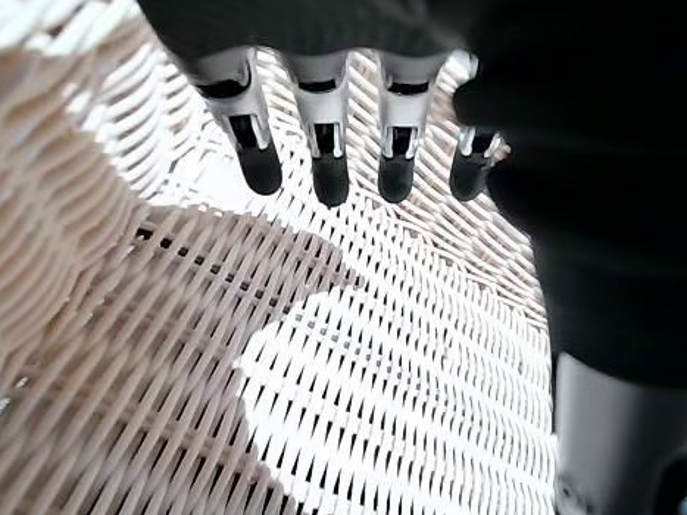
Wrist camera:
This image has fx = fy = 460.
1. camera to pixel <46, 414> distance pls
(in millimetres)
126 millimetres
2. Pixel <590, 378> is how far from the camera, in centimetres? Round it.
6 centimetres
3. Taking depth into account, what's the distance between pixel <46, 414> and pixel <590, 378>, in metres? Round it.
0.14 metres
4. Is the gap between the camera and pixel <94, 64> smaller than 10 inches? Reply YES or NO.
YES
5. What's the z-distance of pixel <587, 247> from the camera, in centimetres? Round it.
5 centimetres
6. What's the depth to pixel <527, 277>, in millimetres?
273 millimetres
